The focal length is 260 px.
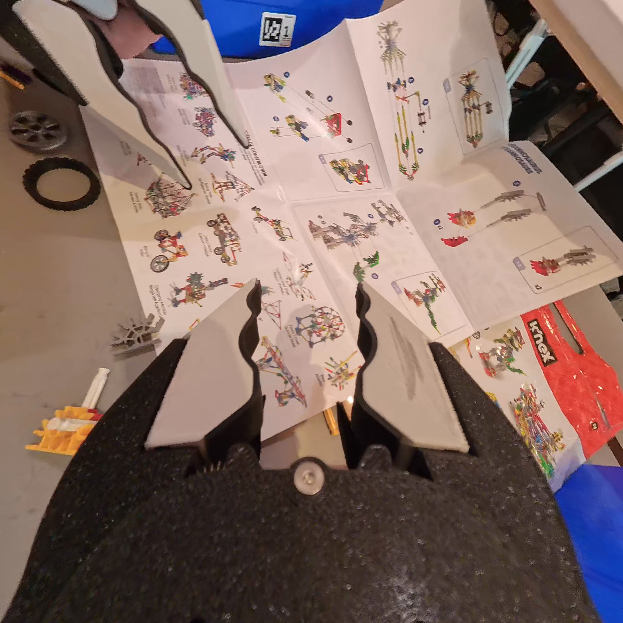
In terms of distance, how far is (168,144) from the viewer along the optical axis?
0.775 ft

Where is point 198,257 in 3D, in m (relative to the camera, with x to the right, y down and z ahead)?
(-0.092, -0.044, 0.212)

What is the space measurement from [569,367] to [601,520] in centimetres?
16.0

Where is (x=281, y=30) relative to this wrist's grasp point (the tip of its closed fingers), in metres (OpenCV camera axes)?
(-0.035, -0.309, 0.149)

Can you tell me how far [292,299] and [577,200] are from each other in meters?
0.29

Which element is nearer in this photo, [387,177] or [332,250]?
[332,250]

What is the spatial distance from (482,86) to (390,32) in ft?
0.39

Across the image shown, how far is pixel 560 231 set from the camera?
0.25 m

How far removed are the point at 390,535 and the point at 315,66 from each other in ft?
1.36

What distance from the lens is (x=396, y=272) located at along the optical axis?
25.8cm

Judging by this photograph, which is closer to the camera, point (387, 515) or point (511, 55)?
point (387, 515)

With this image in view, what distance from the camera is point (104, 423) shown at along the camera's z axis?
0.214ft

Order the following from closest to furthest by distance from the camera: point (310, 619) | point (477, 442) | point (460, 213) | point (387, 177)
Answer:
point (310, 619) < point (477, 442) < point (460, 213) < point (387, 177)

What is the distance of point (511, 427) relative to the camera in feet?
0.22

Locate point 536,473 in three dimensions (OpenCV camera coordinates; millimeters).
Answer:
(49, 35, 57)

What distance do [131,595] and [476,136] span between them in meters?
0.42

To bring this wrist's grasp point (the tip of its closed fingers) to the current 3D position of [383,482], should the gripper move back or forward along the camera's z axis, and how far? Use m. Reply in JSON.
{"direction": "back", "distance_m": 0.102}

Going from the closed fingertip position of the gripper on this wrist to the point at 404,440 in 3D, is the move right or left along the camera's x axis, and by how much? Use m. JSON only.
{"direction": "right", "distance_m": 0.022}

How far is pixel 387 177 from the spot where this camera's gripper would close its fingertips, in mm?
240

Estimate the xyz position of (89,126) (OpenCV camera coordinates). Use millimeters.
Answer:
(-189, -158, 222)

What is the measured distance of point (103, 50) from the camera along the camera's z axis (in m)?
0.15

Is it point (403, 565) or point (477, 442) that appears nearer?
point (403, 565)

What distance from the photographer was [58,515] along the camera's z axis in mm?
49

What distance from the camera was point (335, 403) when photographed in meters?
0.20

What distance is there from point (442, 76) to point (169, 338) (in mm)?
395

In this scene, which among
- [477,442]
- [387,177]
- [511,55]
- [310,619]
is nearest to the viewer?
[310,619]

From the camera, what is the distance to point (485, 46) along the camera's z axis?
11.07 inches
